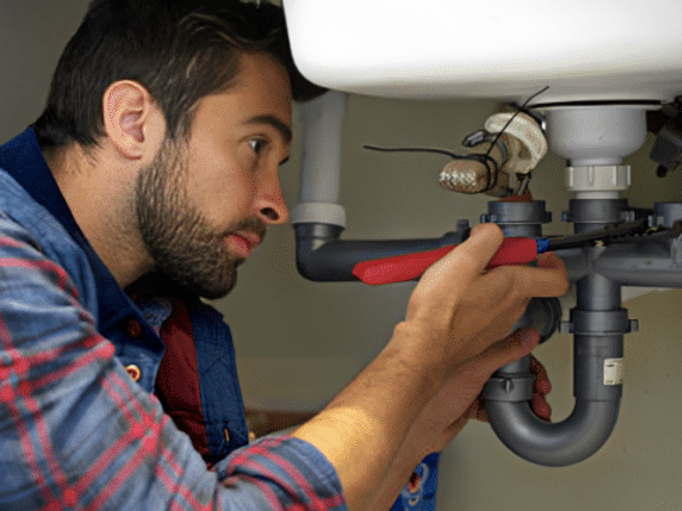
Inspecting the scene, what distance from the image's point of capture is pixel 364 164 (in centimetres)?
140

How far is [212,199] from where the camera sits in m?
1.04

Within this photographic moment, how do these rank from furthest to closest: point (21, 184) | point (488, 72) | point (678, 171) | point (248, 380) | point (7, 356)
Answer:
1. point (248, 380)
2. point (678, 171)
3. point (21, 184)
4. point (488, 72)
5. point (7, 356)

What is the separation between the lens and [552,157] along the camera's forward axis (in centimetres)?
130

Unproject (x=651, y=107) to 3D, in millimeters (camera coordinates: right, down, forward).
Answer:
(285, -136, 955)

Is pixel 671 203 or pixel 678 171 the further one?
pixel 678 171

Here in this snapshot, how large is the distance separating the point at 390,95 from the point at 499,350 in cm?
32

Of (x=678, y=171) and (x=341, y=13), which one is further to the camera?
(x=678, y=171)

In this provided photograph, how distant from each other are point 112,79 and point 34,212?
0.26m

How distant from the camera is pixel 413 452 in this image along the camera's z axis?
3.42 ft

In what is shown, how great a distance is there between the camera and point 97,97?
106cm

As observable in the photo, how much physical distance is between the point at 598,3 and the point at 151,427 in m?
0.46

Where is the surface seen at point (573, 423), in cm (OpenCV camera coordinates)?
(25, 18, 110)

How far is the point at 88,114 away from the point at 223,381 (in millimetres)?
339

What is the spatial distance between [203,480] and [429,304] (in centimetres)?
28

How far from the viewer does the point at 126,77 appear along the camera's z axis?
106cm

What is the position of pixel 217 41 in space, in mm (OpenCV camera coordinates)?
(-131, -227, 1075)

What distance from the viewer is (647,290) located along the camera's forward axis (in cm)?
125

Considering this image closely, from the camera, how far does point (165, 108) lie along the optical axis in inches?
40.4

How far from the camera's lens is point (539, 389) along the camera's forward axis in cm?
118

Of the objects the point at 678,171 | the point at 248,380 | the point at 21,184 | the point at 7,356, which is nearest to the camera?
the point at 7,356

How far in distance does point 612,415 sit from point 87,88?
66 centimetres

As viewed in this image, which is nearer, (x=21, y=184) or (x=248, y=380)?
(x=21, y=184)
